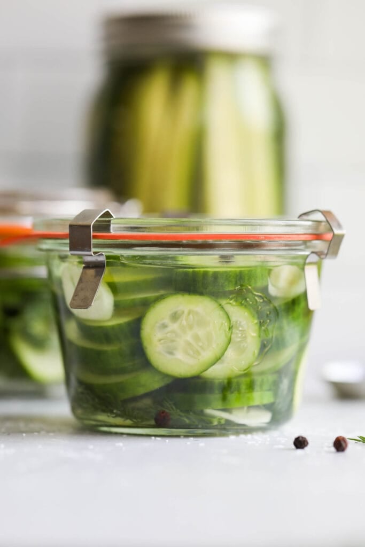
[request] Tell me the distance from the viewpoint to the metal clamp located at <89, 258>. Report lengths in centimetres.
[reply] 47.0 centimetres
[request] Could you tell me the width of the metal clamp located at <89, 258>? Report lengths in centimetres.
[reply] 1.3 centimetres
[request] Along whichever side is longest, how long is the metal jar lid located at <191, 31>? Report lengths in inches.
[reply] 3.4 inches
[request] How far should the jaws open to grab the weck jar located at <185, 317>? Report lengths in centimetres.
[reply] 9.4 centimetres
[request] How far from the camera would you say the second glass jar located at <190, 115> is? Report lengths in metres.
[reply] 0.648 metres
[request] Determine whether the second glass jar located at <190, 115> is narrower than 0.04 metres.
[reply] nope
